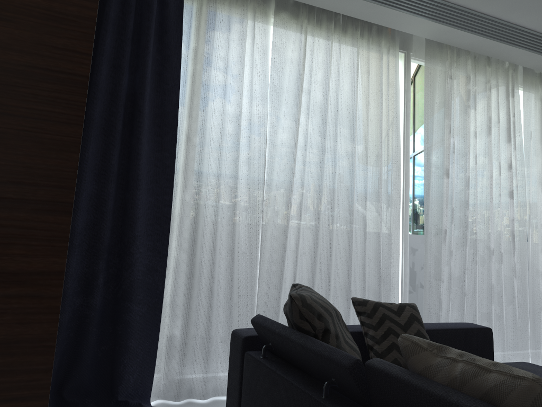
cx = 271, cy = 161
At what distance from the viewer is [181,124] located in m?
2.84

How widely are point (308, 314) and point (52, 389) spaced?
1.45 m

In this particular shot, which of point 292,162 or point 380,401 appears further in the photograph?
point 292,162

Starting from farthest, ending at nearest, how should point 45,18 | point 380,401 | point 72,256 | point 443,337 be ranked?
point 443,337 → point 72,256 → point 380,401 → point 45,18

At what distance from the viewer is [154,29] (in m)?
2.80

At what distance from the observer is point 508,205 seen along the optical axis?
384 centimetres

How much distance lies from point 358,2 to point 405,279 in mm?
2030

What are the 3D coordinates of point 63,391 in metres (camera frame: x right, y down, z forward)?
(-1.05, 1.17, 2.38)

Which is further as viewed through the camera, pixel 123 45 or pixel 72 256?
pixel 123 45

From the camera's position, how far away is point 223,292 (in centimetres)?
284

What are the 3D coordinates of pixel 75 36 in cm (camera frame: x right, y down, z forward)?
(-43, -28, 103)

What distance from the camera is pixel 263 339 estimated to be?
213cm

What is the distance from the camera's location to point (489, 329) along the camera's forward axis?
2829 mm

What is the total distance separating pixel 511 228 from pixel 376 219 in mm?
1297

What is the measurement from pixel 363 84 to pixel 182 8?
1.42 metres

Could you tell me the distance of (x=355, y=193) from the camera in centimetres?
337

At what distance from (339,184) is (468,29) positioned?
1.50 metres

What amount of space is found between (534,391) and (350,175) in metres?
2.30

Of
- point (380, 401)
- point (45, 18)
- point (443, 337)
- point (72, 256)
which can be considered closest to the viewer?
point (45, 18)

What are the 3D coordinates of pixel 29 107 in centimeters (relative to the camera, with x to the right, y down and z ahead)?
(-50, -11, 97)

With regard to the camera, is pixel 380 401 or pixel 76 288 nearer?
pixel 380 401

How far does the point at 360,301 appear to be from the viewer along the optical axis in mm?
2491

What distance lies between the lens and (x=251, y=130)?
119 inches
